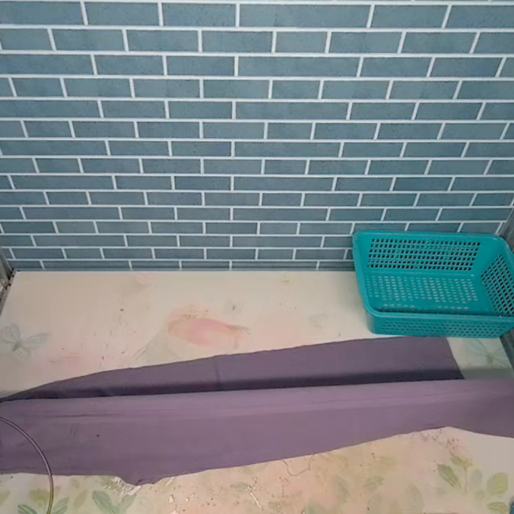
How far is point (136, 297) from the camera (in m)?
1.191
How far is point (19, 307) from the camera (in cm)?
117.0
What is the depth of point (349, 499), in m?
0.891
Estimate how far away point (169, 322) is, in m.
1.131
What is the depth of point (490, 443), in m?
0.960
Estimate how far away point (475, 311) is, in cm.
117.2
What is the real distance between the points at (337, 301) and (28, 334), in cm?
70.0
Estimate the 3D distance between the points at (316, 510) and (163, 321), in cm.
50.7
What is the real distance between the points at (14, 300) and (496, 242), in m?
1.119
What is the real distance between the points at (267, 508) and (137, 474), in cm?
23.5
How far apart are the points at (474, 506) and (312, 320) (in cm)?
48.0
